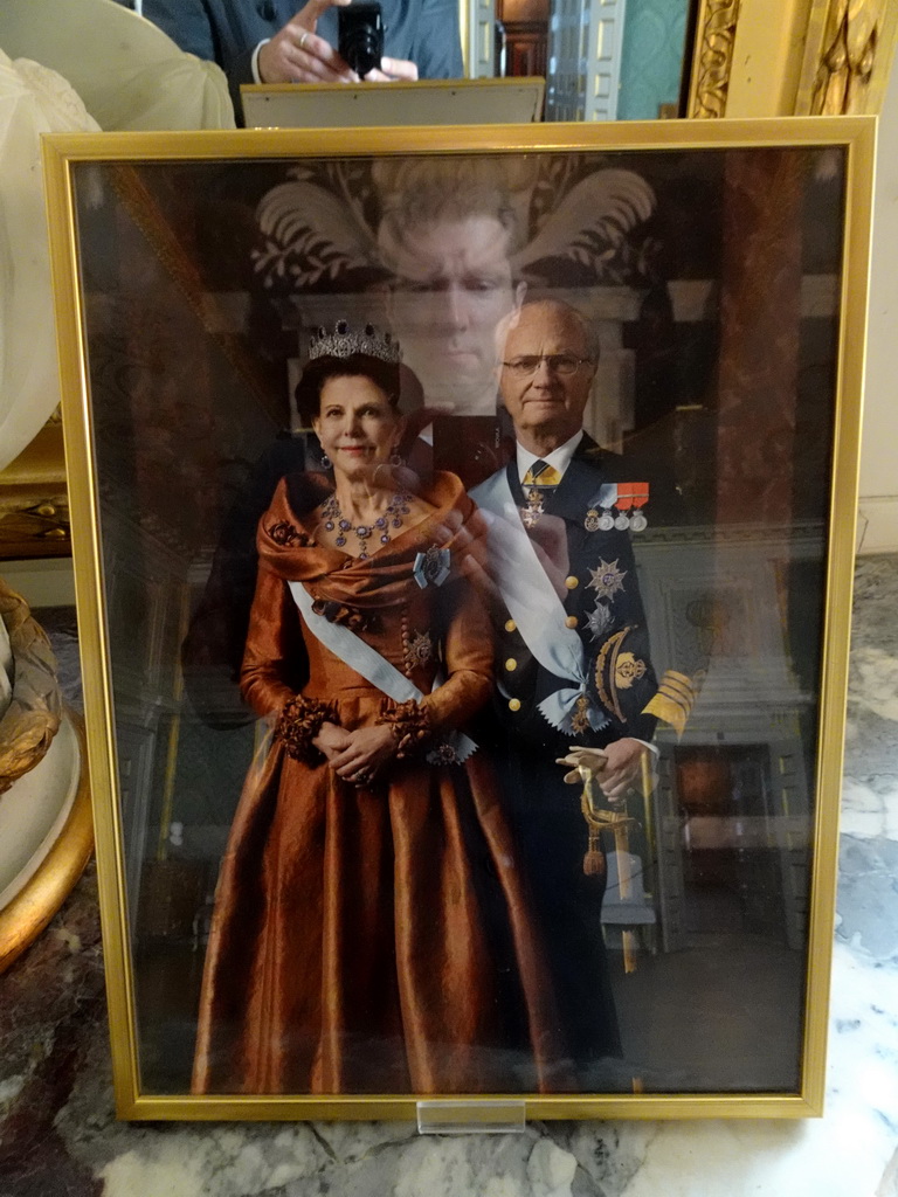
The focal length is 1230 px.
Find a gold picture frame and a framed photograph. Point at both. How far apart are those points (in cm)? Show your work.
Gold picture frame: at (705, 569), depth ≈ 52.6 cm
Framed photograph: at (462, 613), depth ≈ 52.6 cm
Difference in the image plane ≈ 10.5 cm
Depth difference = 52.6 - 52.6 = 0.0 cm
Straight-line distance = √(difference in the image plane² + depth difference²) = √(10.5² + 0.0²) = 10.5 cm
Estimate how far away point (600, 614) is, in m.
0.529
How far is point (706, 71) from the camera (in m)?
0.628
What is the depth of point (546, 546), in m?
0.523
